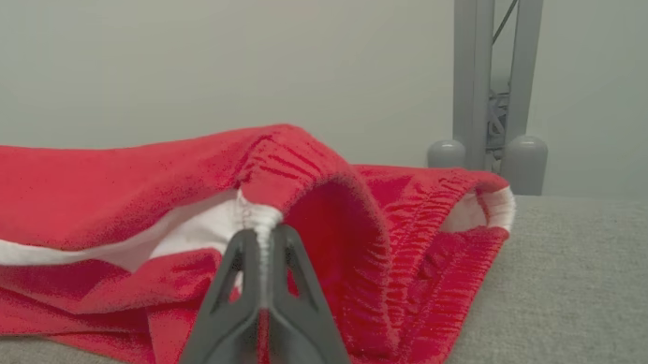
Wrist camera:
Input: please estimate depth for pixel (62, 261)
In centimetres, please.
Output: 14.0 centimetres or so.
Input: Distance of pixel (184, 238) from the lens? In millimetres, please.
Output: About 124 millimetres from the camera.
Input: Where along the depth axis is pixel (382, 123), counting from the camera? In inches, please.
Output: That's 21.3 inches.
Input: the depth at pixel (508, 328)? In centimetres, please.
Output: The camera is 17.3 centimetres from pixel (508, 328).
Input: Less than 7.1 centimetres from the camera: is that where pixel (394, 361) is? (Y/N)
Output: N.
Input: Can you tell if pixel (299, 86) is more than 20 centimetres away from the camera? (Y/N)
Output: Y.
